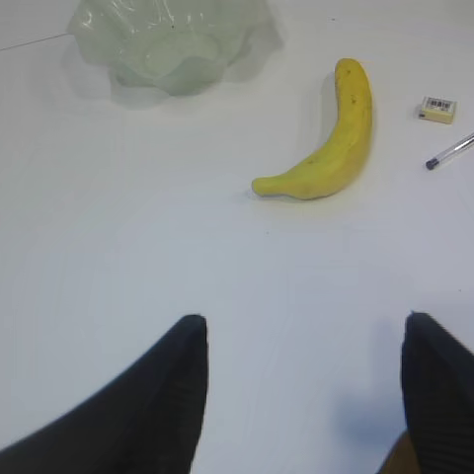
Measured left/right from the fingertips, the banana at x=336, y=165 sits 3.0 centimeters right.
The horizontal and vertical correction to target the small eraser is 13.2 centimeters right and 0.3 centimeters up.
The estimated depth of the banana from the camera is 41.5 centimeters.
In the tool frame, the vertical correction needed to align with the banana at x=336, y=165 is 3.2 centimeters down.
